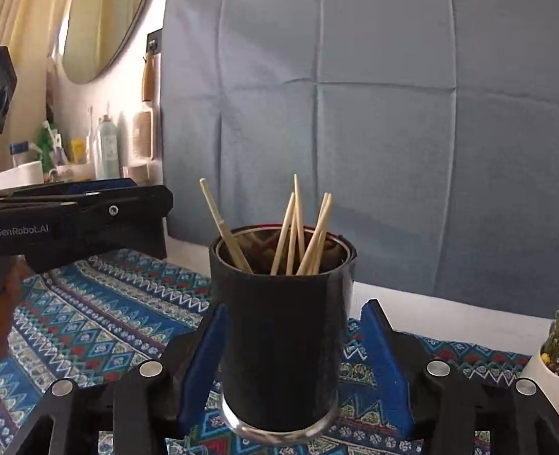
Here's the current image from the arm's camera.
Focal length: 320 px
If you stretched a string from the holder at 283,339 straight to the point at 465,6, how long would it be? Roughly is fine. Use a full sentence.

Measured in 3D, the distance from the holder at 283,339 to the point at 465,6 is 47cm.

depth of the holder at 283,339
Roughly is fine. Tell me briefly.

Measured from the camera, the holder at 283,339 is 20cm away.

Out of the point at 395,143 and the point at 341,352, which is closer in? Use a full sentence.

The nearer to the camera, of the point at 395,143 and the point at 341,352, is the point at 341,352.

What's the range from the camera to the point at 508,35? Roughly is fine. Use a full sentence.

The distance between the lens and the point at 508,35 is 28cm.

How distant is the point at 395,143 from the point at 274,198? Roughly is fine. Use a full sentence.

Taking depth into account, the point at 274,198 and the point at 395,143 are 22cm apart.

If you stretched a string from the point at 341,352 straight to the point at 373,24, how long would it be? Roughly is fine. Use a full sentence.

A string stretched from the point at 341,352 to the point at 373,24 would measure 43cm.

Tell me if the point at 274,198 is farther away than the point at 373,24. Reply YES or NO.

YES

